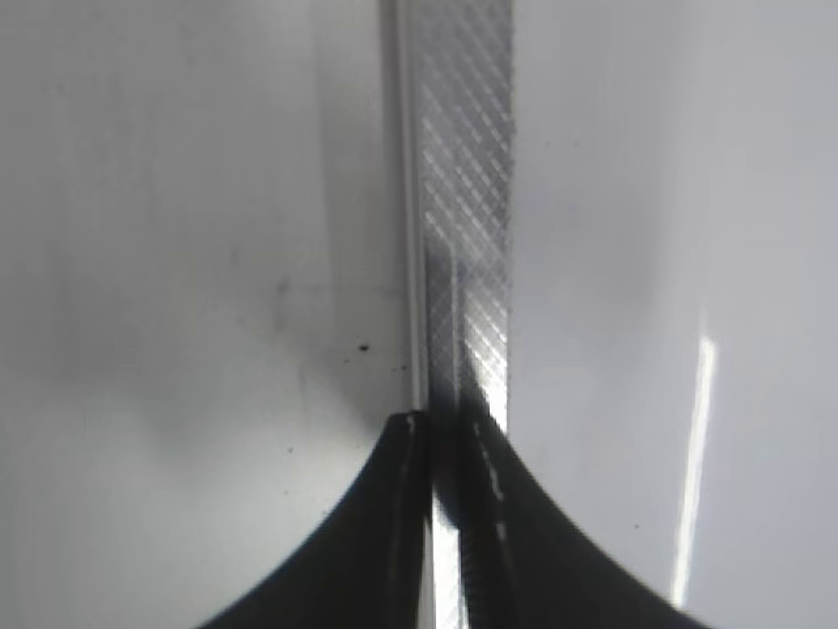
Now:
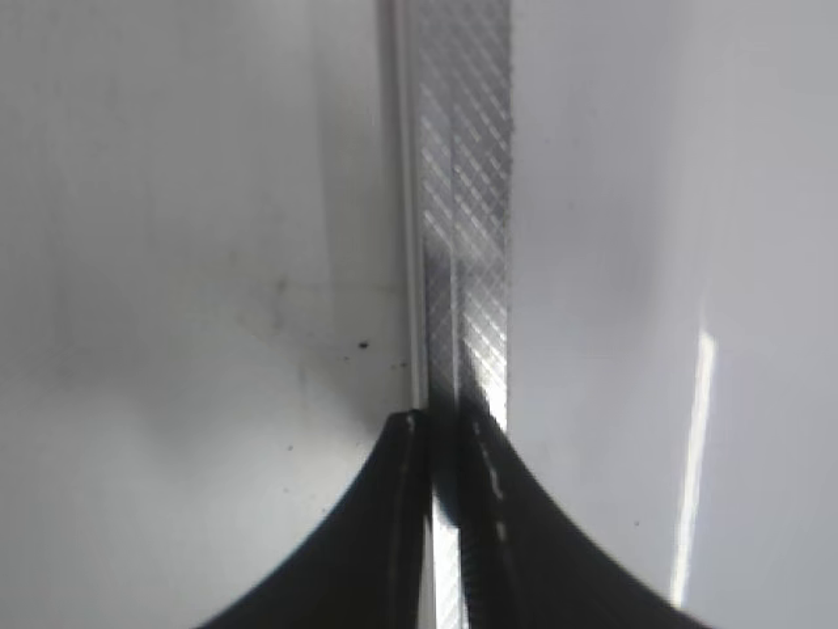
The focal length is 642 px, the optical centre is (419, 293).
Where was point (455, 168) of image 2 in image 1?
[456, 169]
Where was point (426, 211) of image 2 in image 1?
[427, 212]
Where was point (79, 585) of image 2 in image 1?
[79, 586]
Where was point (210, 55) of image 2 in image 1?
[212, 57]
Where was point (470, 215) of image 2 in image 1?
[471, 216]
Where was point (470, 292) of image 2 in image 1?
[471, 294]
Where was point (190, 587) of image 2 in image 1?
[190, 589]
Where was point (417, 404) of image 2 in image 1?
[417, 405]
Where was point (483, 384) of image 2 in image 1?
[484, 385]
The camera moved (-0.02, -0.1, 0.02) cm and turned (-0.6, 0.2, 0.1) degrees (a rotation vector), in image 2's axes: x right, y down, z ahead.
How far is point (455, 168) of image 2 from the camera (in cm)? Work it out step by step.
In image 1: (456, 169)
Lens distortion: small
Corrected for the turn = (456, 169) rotated by (0.6, -0.2, -0.1) degrees = (454, 162)
Shift in y = 162 − 168 = -6 px, too small to triangulate
Depth ≈ 10.5 cm
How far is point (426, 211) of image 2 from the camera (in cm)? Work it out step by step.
In image 1: (427, 212)
Lens distortion: small
Corrected for the turn = (427, 212) rotated by (0.6, -0.2, -0.1) degrees = (425, 205)
Shift in y = 205 − 211 = -6 px, too small to triangulate
Depth ≈ 10.6 cm
